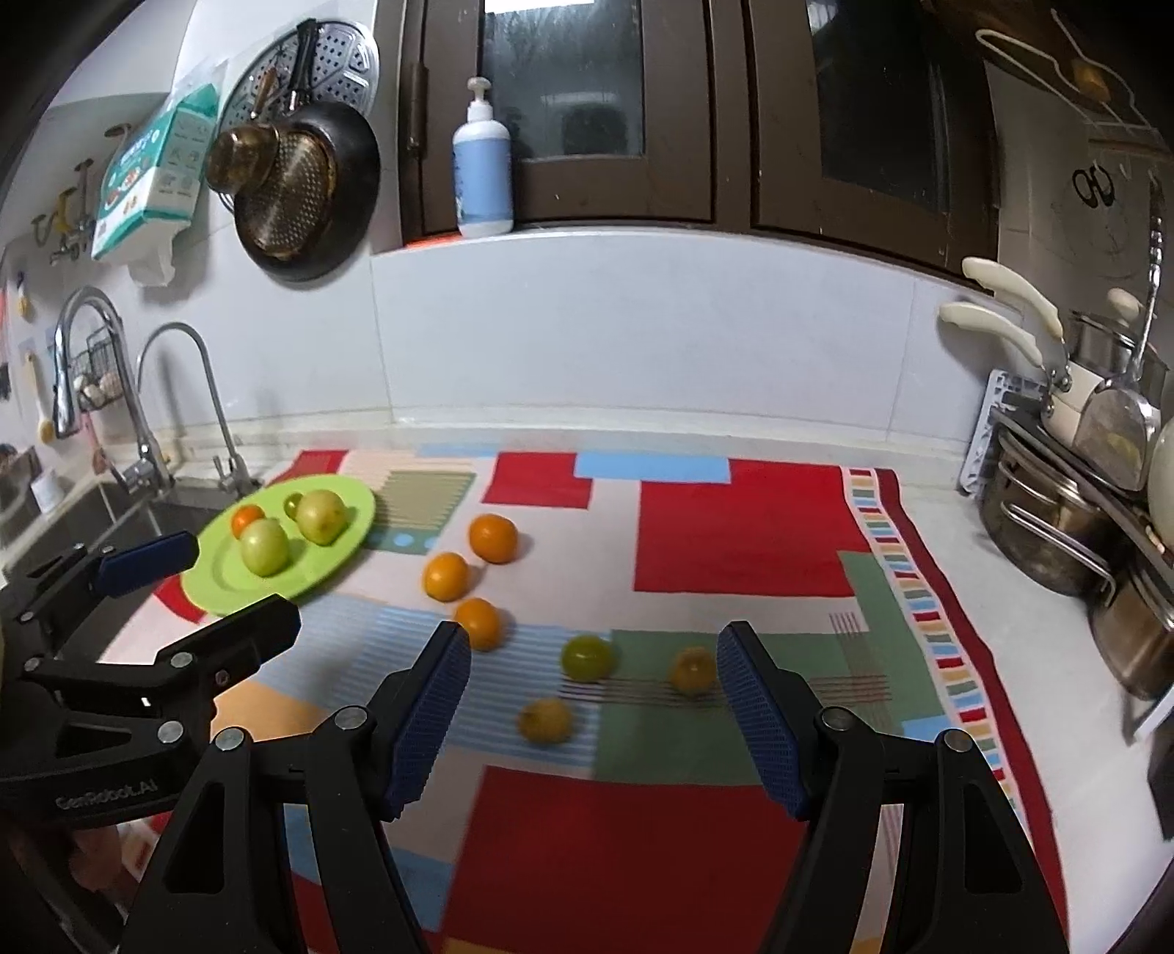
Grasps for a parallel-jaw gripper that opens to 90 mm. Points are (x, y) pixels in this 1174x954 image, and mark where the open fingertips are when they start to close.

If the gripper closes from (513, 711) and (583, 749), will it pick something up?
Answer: Yes

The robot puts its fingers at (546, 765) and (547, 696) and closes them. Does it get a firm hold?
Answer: Yes

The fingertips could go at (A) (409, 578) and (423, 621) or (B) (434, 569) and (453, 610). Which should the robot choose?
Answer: B

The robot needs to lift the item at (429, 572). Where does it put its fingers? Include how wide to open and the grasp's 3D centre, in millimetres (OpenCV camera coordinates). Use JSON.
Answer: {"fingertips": [[418, 587], [480, 583]], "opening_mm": 47, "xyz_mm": [-105, 58, 314]}

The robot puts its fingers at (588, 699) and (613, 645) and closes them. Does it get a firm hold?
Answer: Yes

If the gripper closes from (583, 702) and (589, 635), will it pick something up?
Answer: Yes

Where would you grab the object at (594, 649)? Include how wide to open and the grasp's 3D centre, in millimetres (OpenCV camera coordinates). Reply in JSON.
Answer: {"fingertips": [[542, 666], [631, 663]], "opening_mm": 53, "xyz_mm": [-4, 95, 257]}

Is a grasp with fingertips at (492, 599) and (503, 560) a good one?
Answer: No

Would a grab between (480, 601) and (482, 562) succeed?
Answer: No

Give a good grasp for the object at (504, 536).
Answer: [[464, 549], [526, 551]]

